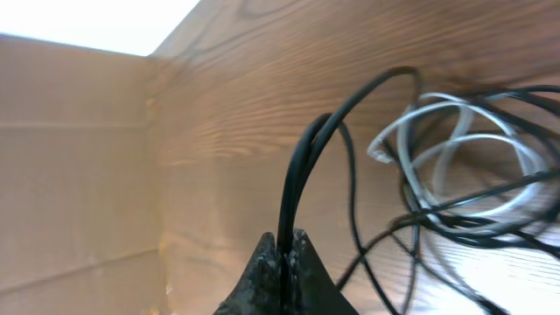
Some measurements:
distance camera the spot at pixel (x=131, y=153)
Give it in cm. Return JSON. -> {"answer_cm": 84.8}
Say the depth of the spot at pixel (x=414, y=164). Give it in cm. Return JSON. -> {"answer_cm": 29.0}
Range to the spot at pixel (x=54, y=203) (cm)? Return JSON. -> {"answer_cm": 72.0}
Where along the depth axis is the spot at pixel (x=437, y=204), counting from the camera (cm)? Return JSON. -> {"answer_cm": 27.5}
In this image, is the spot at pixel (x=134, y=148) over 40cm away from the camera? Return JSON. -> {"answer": true}
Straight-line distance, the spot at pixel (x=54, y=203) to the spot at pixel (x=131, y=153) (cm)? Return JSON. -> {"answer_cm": 22.6}
